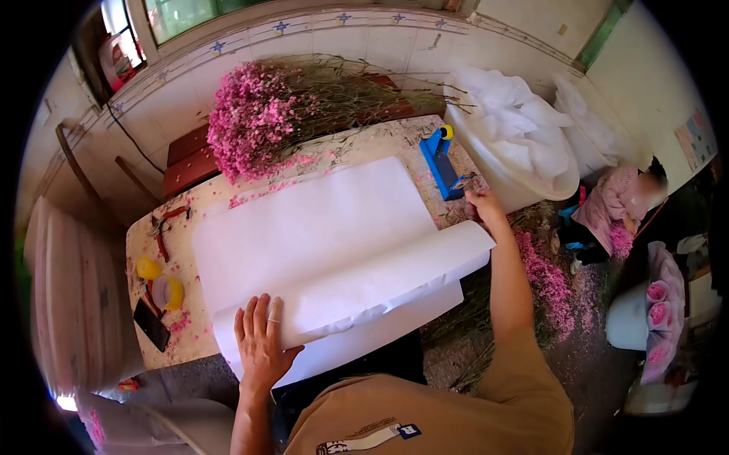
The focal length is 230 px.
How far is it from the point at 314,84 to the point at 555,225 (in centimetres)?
197.3

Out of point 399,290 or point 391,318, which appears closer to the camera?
point 399,290

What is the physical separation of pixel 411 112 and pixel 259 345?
80.6 centimetres

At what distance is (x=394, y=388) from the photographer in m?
0.342

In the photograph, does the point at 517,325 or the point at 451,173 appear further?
the point at 451,173

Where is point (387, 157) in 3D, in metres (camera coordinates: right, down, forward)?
(0.044, -0.227, 0.640)

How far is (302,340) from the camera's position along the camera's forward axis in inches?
15.17

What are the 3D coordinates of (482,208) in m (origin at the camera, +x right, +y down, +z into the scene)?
(0.248, -0.064, 0.486)

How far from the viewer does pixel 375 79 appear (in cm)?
82.0

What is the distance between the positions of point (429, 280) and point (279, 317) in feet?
0.942

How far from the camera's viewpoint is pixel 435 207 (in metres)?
0.615

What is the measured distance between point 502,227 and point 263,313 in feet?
1.637

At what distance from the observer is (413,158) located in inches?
25.91

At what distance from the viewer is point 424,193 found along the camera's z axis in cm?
62.4

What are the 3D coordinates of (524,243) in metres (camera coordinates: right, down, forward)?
(0.805, 0.039, 1.056)

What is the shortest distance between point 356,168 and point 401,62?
23.90 inches

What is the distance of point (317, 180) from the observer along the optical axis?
0.580m

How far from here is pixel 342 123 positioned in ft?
2.133

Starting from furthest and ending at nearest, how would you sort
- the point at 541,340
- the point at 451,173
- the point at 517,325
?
the point at 541,340, the point at 451,173, the point at 517,325

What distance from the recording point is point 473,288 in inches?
43.73

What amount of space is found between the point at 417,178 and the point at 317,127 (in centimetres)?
33.7

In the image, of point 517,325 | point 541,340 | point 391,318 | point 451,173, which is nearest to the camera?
point 517,325

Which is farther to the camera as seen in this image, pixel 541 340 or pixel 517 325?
pixel 541 340
